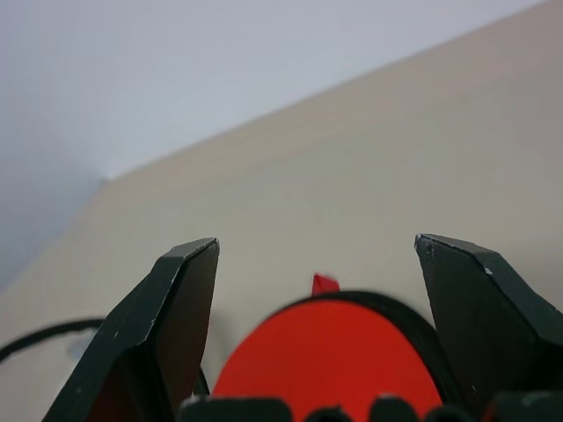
Roughly how far is the surface at x=76, y=177 from the surface at x=319, y=70 in the actual scene? Give it in centimeters.
Answer: 61.9 cm
Roughly how far is the surface at x=301, y=29 from the surface at x=157, y=286 in the actual scene? Give it in centimeters.
Answer: 55.3 cm
Roughly how far is the surface at x=130, y=330 from the surface at x=390, y=37 in the actual scene? Give it in centimeters.
Answer: 57.0 cm
What depth would a depth sensor at the camera report for the surface at x=157, y=286? Give it in centimeters.
Answer: 6.8 cm
From the camera, how far is the surface at x=301, y=29? Give it in centimeters.
Answer: 53.2 cm
For the surface at x=130, y=330 and the surface at x=202, y=321, which is farther from the camera?
Answer: The surface at x=202, y=321
What's the distance from my viewpoint to the surface at x=319, y=70? Give it in centimeters.
Answer: 56.5 cm
Looking at this photo, is the surface at x=390, y=37 farther from the camera than the surface at x=76, y=177? Answer yes or no.
Answer: No
